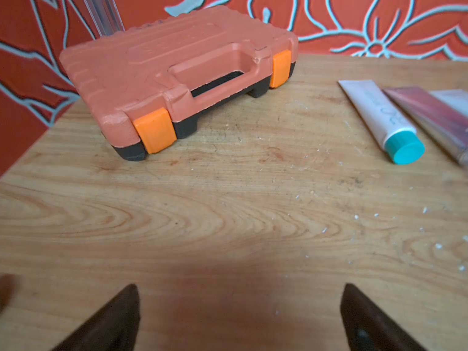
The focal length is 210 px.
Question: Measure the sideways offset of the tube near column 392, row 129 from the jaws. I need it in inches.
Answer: Approximately 6.4 in right.

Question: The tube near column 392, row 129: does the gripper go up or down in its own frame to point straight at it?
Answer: Shift up.

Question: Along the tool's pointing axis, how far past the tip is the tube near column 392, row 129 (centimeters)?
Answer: Roughly 15.3 cm ahead of the tips.

